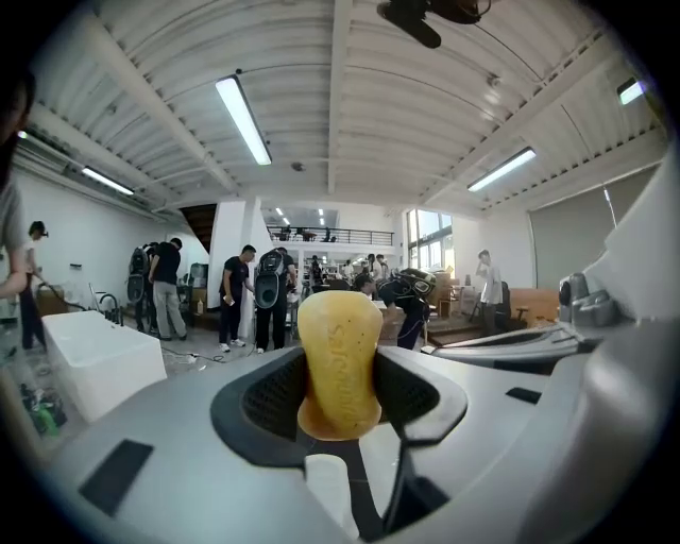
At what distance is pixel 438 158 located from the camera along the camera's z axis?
201.6 centimetres

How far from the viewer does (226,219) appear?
3096 mm

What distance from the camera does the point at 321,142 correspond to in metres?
1.922

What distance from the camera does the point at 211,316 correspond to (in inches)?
111.16

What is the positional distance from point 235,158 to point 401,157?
8.748 feet

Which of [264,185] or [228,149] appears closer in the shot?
[228,149]

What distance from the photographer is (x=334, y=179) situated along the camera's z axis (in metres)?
2.576

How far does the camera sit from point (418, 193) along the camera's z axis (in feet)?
10.465

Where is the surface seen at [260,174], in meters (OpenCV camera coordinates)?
(-1.430, -1.770, 2.569)

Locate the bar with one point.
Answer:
(338, 361)

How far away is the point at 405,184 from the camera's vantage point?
2885 mm

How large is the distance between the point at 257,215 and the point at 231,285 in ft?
5.349

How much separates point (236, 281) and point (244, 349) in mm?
1129

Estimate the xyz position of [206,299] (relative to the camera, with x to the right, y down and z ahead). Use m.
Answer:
(-2.898, 0.656, 2.945)

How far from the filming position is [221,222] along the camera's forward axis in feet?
9.967

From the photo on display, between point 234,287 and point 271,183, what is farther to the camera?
point 271,183

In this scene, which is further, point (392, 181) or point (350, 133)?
point (392, 181)

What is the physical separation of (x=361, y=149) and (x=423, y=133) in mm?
898
